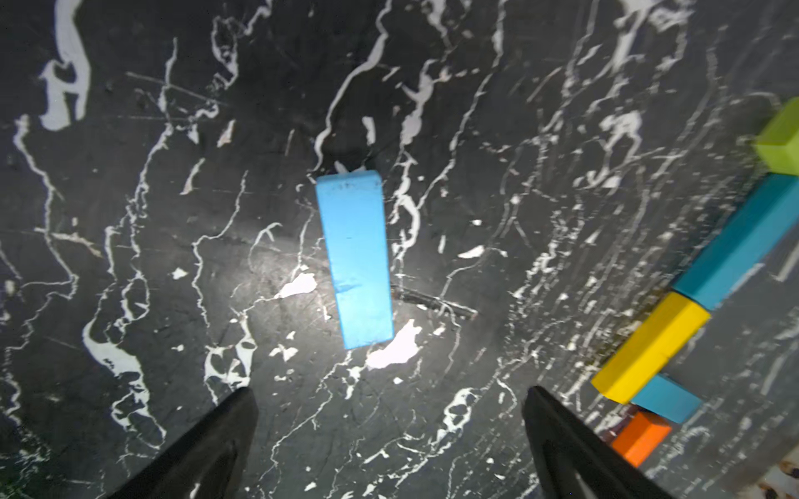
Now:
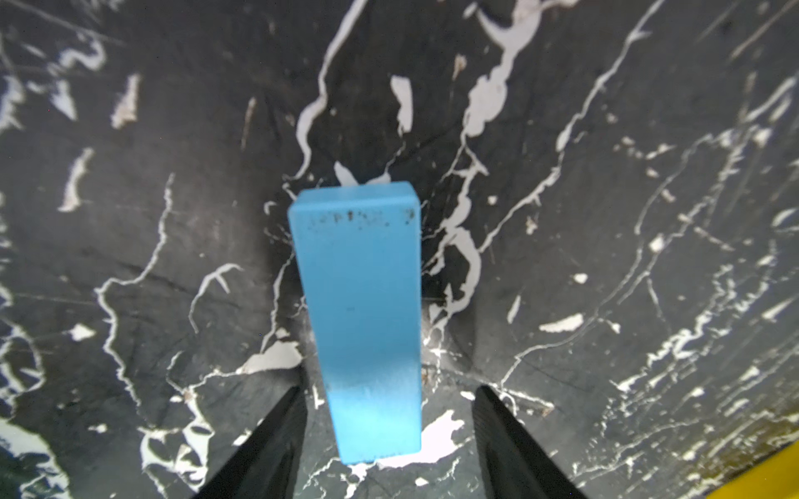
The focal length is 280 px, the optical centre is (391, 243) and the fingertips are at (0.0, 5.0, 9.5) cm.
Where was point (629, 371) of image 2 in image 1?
[518, 283]
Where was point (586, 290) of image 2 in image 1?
[481, 229]
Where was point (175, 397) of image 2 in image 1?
[233, 319]
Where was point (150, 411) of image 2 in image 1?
[215, 332]
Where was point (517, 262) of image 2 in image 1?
[439, 214]
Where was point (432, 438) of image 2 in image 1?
[402, 341]
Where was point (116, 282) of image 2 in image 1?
[206, 237]
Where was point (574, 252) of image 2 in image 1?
[470, 206]
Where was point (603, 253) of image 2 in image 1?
[486, 206]
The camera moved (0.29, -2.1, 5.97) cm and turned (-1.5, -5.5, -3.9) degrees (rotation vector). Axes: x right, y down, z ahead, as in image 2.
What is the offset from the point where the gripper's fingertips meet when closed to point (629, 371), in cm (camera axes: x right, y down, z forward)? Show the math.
Match in image 1: (518, 283)
Lens distortion: small
With the camera's turn undone = (518, 283) rotated by (1.5, 5.5, 3.9) degrees = (548, 287)
Parallax in y = 287 - 371 = -84 px
Pixels from centre = 287 - 243 = 44 px
Depth = (focal length × move down - pixels from centre × move ahead) / parallax = (280 × (-2.1) - 44 × 5.97) / (-84) = (-588 - 262.68) / (-84) = -850.68 / (-84) = 10.1 cm
Right of the camera ≈ 8.6 cm
Down from the camera ≈ 4.4 cm
Offset = (right, down, depth) - fingertips = (8.6, 4.4, 10.1) - (0.0, 5.0, 9.5) = (8.6, -0.6, 0.6) cm
Between the fingers? no
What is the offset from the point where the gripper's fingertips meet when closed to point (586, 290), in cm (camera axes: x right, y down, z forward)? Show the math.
Match in image 1: (481, 229)
Lens distortion: small
With the camera's turn undone = (481, 229) rotated by (1.5, 5.5, 3.9) degrees = (513, 228)
Parallax in x = 513 - 586 = -73 px
Pixels from centre = 513 - 391 = 122 px
Depth = (focal length × move right - pixels from centre × move ahead) / parallax = (280 × 0.29 - 122 × 5.97) / (-73) = (81.2 - 728.34) / (-73) = -647.14 / (-73) = 8.9 cm
Right of the camera = (x - centre x) × depth / focal length = (586 - 391) × 8.9 / 280 = 6.2 cm
Down from the camera = (y - centre y) × depth / focal length = (290 - 243) × 8.9 / 280 = 1.5 cm
Offset = (right, down, depth) - fingertips = (6.2, 1.5, 8.9) - (0.0, 5.0, 9.5) = (6.2, -3.5, -0.6) cm
Between the fingers? no
